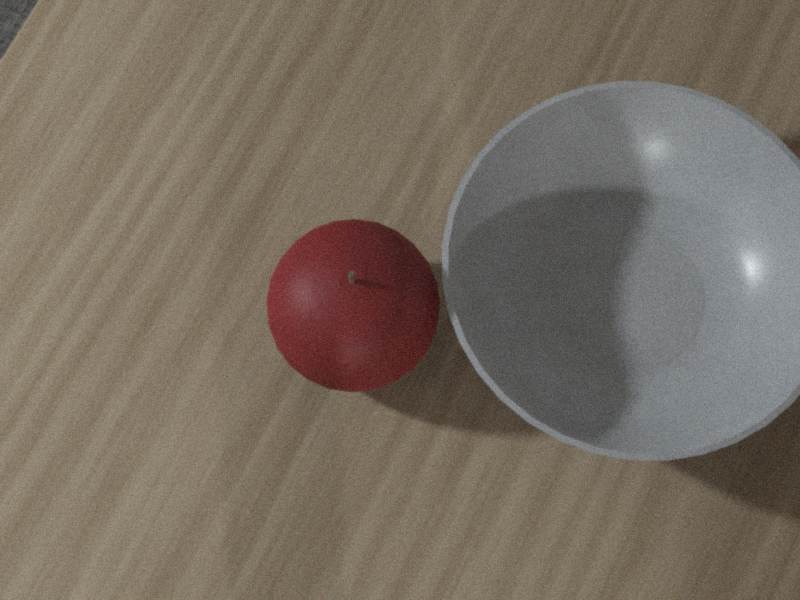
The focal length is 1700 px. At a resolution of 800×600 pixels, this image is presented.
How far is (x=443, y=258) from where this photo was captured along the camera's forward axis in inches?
29.87

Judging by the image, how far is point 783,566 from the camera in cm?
77.1

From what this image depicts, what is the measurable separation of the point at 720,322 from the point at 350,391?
0.180 metres

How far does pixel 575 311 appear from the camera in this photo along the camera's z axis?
803mm

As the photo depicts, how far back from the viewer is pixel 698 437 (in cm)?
75.1

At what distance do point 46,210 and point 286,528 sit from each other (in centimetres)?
19.5

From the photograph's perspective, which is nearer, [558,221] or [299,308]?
[299,308]

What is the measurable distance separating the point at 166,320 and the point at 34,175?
3.92 inches

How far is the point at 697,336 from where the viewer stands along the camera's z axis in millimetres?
800

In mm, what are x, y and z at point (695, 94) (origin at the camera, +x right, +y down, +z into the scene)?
(136, -95, 784)

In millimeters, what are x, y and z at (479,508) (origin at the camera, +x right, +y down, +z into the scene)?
(36, 95, 778)

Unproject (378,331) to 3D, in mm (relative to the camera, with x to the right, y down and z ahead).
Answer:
(-9, 14, 735)

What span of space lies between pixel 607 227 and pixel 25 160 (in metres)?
0.284

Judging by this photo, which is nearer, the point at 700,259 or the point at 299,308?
the point at 299,308

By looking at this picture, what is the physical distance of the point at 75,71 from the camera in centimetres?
84.3

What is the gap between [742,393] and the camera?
77.0 centimetres

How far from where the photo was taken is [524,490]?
78.1cm

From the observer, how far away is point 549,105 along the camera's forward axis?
2.564ft

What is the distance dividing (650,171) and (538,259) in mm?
68

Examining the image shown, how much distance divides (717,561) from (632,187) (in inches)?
7.13
